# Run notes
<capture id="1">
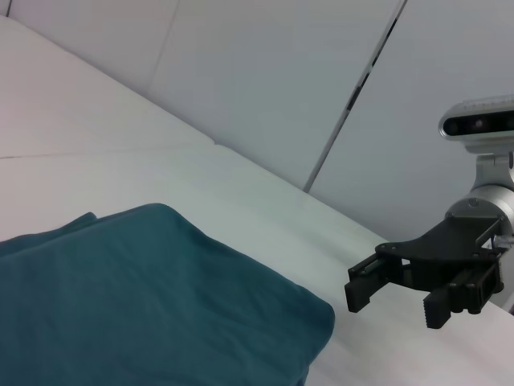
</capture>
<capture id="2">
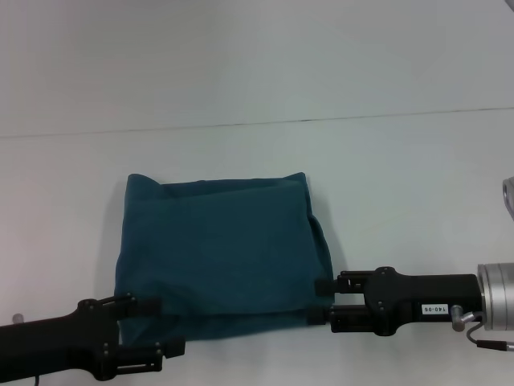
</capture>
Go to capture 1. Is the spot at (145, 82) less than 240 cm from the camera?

Yes.

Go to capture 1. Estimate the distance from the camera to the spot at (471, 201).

43.3 cm.

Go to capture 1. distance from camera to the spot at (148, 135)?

76.6 cm.

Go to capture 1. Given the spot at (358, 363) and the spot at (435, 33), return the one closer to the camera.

The spot at (358, 363).

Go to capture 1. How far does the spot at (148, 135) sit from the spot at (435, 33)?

46.3 cm.

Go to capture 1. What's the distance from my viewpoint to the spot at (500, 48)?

71.5 cm.

